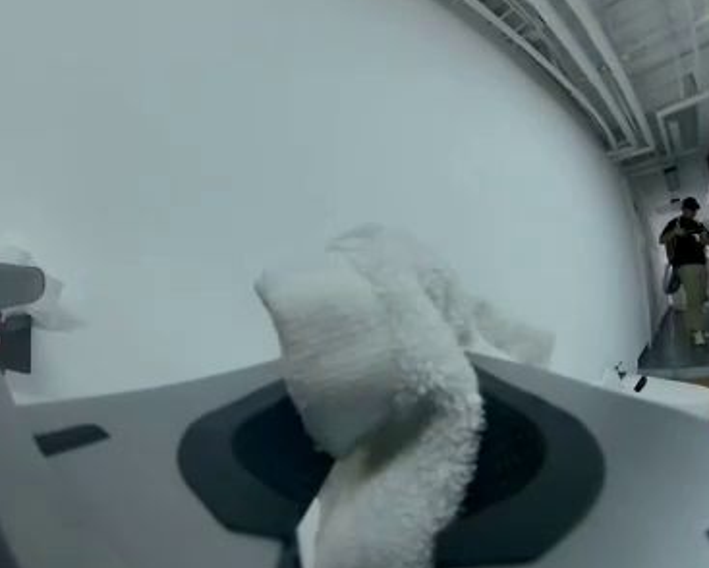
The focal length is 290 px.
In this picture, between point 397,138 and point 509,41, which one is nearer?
point 397,138

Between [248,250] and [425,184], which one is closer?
[248,250]

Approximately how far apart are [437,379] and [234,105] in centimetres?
63.9

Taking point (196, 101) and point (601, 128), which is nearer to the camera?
point (196, 101)

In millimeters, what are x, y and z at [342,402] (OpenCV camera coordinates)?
(-4, 33, 82)

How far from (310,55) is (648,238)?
14.778ft

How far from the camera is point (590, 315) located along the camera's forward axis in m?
1.35

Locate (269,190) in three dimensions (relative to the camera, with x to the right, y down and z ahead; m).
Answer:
(-0.172, -0.179, 0.552)

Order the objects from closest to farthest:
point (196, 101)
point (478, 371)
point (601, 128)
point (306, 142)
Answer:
1. point (478, 371)
2. point (196, 101)
3. point (306, 142)
4. point (601, 128)

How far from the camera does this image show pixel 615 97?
1391 millimetres

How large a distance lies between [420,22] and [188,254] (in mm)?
1131

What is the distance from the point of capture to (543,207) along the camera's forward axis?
1.14m

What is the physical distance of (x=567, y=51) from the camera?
112.0cm

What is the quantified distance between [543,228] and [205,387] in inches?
54.69

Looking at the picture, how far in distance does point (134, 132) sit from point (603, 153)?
3.38 metres

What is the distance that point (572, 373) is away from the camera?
1186 millimetres

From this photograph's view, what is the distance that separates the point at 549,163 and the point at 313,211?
4.508 feet

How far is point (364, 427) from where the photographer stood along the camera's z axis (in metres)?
0.08

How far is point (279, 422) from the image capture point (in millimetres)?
82

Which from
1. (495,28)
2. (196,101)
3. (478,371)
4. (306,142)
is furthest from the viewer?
(495,28)

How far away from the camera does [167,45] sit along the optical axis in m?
0.42

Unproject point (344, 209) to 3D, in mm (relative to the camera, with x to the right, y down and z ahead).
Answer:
(-23, -164, 636)

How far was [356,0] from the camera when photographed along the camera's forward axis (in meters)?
0.66
